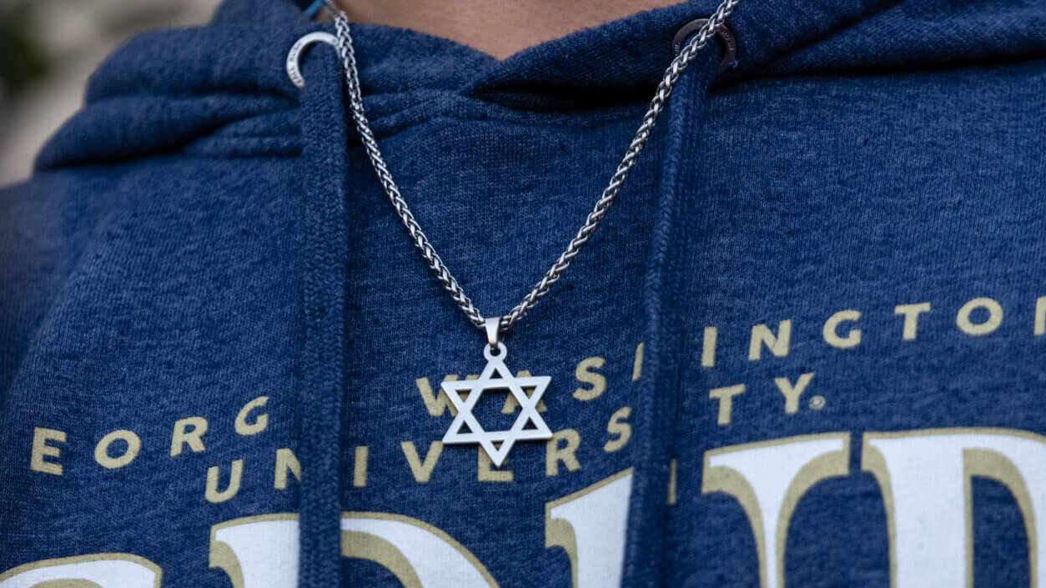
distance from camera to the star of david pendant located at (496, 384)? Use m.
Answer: 0.593 meters
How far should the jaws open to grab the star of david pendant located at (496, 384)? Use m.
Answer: 0.025 meters
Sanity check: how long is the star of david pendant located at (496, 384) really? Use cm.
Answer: 3.9 centimeters
